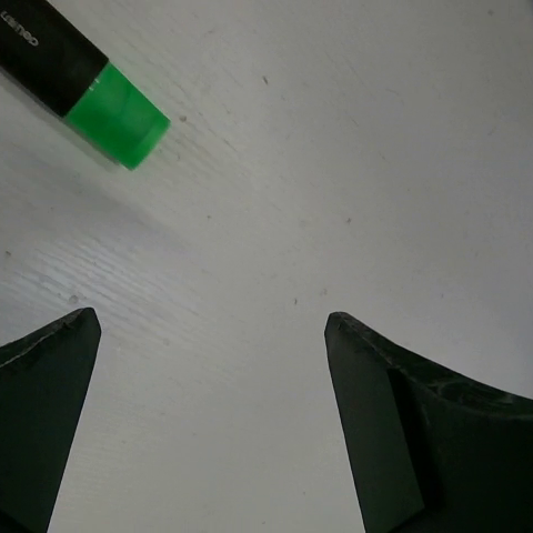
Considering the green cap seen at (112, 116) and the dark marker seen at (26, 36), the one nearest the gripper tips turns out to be the green cap.
